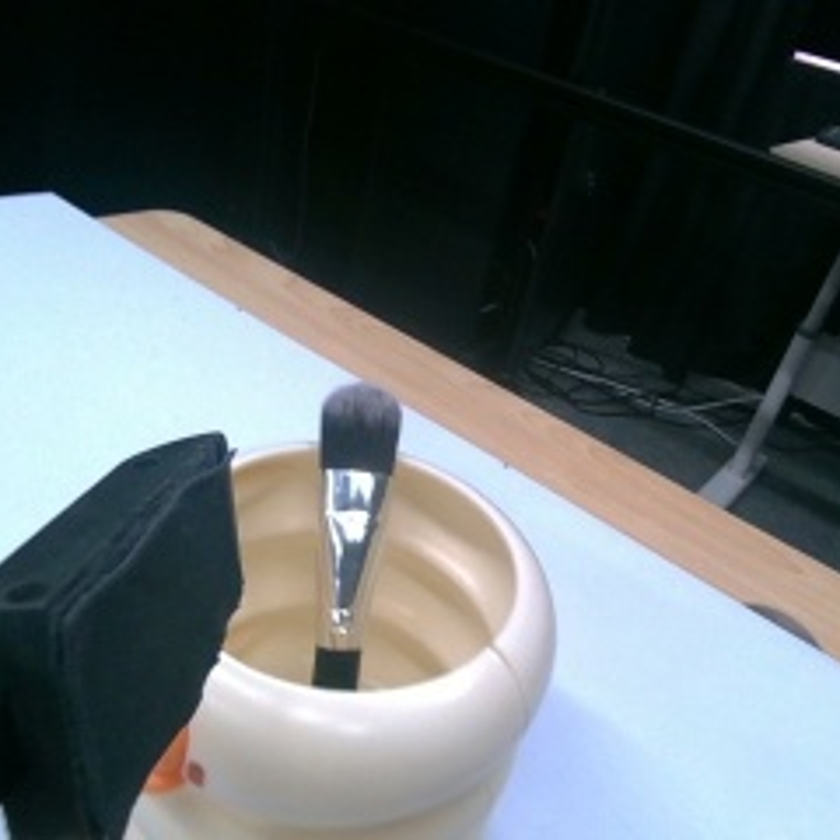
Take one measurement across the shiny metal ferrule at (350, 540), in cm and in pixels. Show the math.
True span ≈ 4.5 cm
Edge pixels: (344, 650), (355, 472)
Span in the image = √((355 - 344)² + (650 - 472)²) = 178 px
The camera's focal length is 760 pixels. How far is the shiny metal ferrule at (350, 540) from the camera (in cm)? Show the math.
Distance from the camera = focal length · true span / span in the image = 760 · 4.5 / 178 = 19.2 cm
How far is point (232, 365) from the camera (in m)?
0.413
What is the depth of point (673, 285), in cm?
202.8
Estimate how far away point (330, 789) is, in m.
0.141
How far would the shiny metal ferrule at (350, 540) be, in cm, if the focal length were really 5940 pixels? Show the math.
Distance from the camera = focal length · true span / span in the image = 5940 · 4.5 / 178 = 150.2 cm
